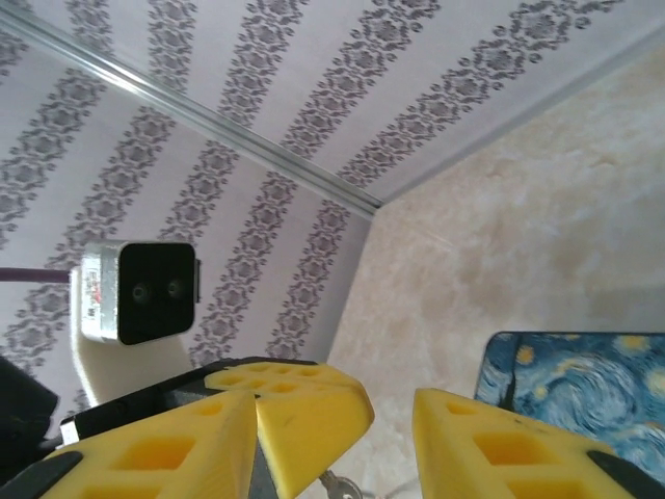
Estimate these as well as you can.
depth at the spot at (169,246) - 17.7 cm
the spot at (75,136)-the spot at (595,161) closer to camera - The spot at (595,161)
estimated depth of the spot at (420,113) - 62.8 cm
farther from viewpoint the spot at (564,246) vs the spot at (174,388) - The spot at (564,246)
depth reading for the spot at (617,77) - 40.6 cm
